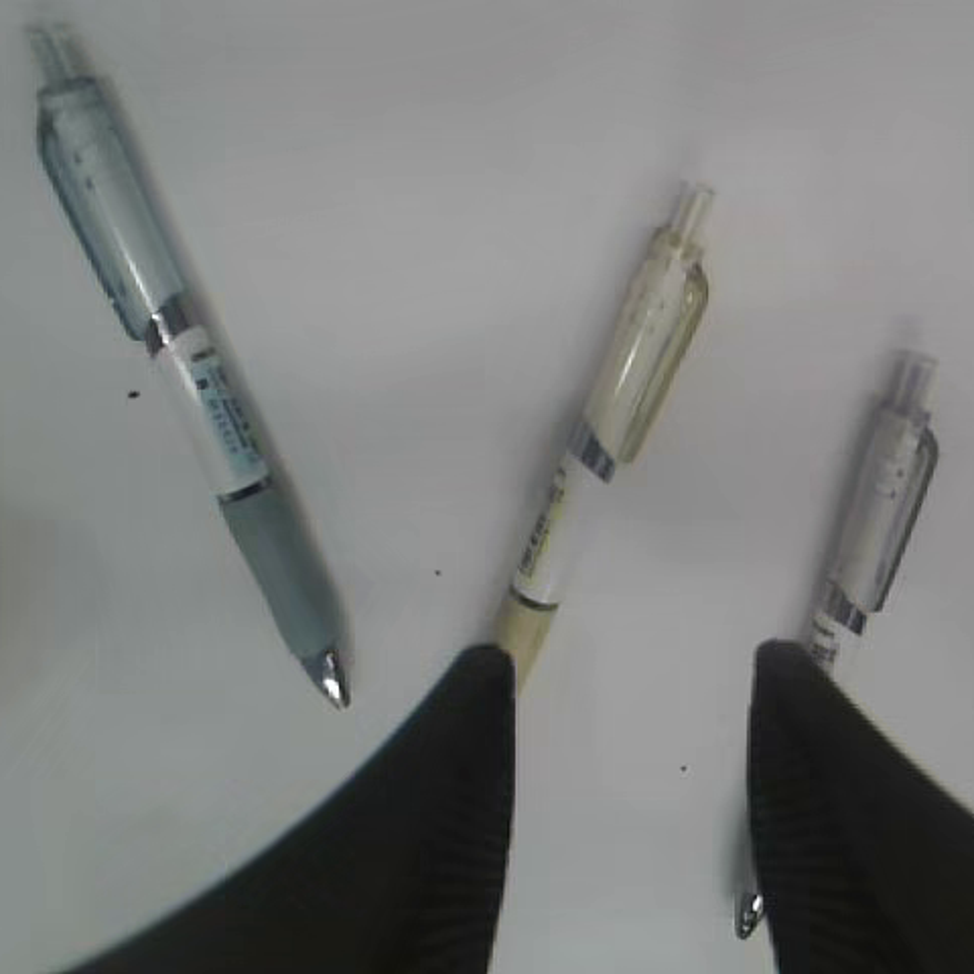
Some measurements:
(1) How long is a straight line from the fingertips to the silver pen near (x=80, y=143)?
[A] 0.151 m
[B] 0.074 m
[C] 0.036 m
Solution: [A]
(2) How long is a straight line from the fingertips to the cream-barrelled pen near (x=666, y=299)?
[A] 0.272 m
[B] 0.168 m
[C] 0.104 m
Solution: [C]
